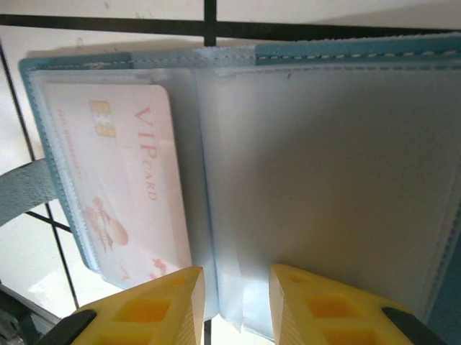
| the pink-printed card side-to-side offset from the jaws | Left: 3.9 cm |
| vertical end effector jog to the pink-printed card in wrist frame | Up: 4.5 cm |
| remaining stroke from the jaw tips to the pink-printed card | 2.0 cm |
